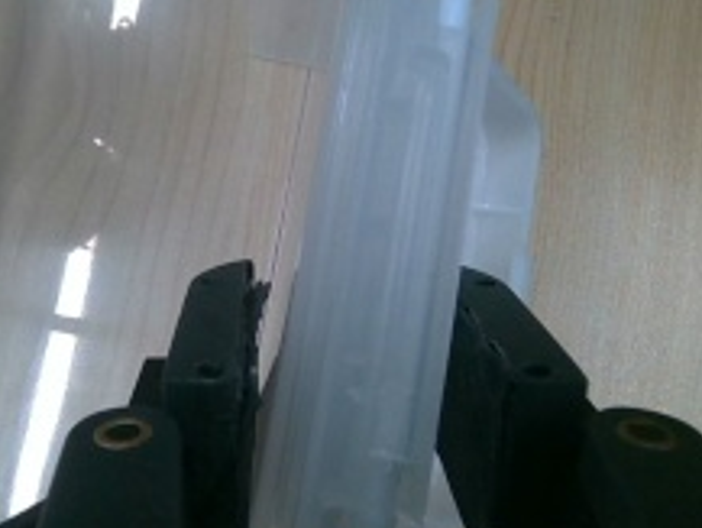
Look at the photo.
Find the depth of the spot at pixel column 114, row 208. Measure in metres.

0.163m

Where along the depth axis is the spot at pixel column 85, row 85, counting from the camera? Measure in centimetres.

16.6cm

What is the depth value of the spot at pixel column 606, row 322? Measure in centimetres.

17.6cm

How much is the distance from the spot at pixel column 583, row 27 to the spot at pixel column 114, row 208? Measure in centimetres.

12.7cm

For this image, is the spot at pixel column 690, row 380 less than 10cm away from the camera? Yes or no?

No

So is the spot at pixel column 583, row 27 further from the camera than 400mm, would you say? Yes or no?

No

